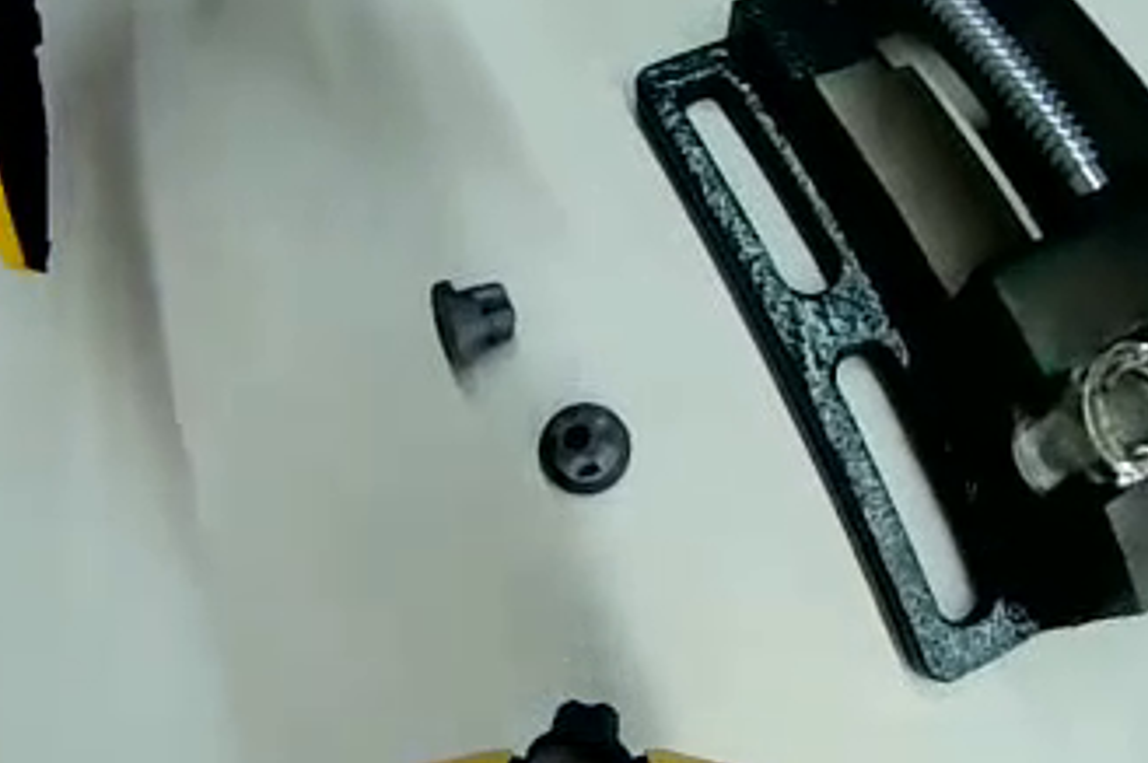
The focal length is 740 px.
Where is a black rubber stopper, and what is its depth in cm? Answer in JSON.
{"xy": [582, 442], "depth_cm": 14.2}
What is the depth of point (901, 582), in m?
0.13
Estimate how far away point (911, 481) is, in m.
0.14
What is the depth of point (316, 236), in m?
0.18
